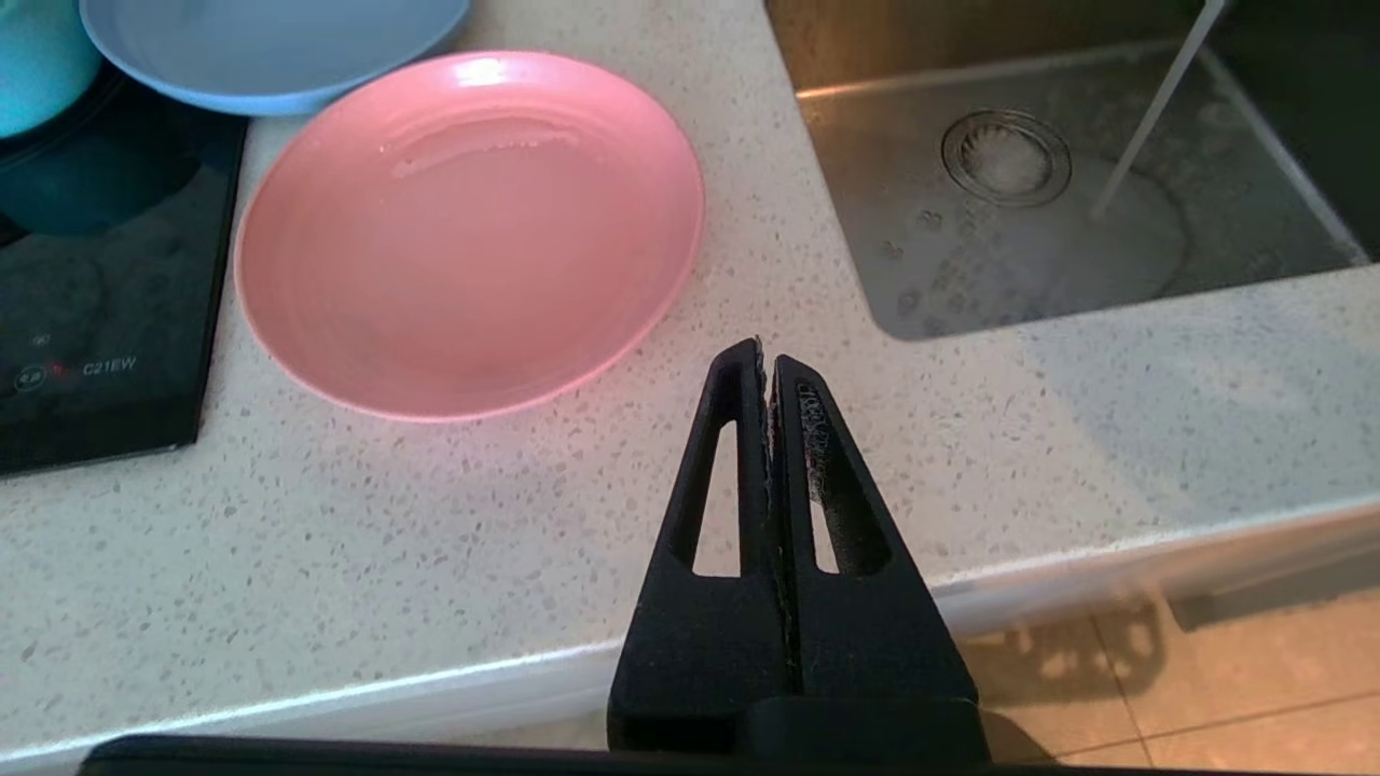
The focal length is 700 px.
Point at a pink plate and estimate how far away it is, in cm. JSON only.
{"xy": [464, 227], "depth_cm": 34.1}
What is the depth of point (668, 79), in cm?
36.1
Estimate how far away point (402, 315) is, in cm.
31.8
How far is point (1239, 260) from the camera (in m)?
0.58
